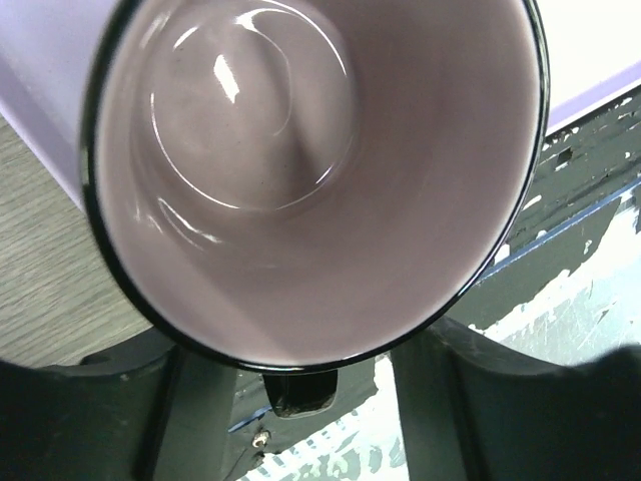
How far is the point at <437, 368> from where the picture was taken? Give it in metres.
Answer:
Roughly 0.085 metres.
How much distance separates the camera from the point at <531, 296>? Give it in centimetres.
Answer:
Roughly 25.8 centimetres.
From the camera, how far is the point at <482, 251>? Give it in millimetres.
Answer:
Roughly 86 millimetres.
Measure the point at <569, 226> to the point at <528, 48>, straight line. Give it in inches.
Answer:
Roughly 8.1 inches.
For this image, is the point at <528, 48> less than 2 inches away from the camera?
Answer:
No.
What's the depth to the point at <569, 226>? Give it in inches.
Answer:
Roughly 9.5 inches.
